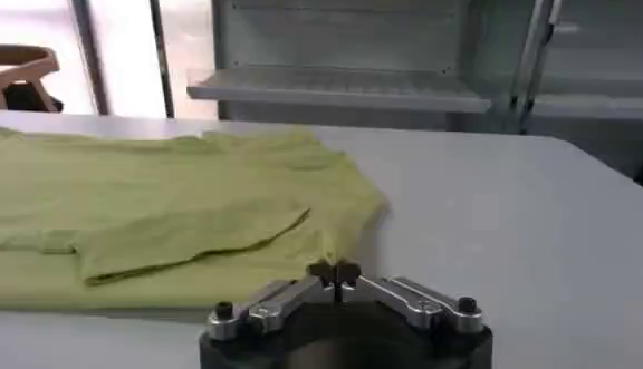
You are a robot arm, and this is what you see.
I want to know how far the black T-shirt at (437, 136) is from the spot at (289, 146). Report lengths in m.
black T-shirt not found

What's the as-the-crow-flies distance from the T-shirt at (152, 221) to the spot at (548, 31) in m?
0.992 m

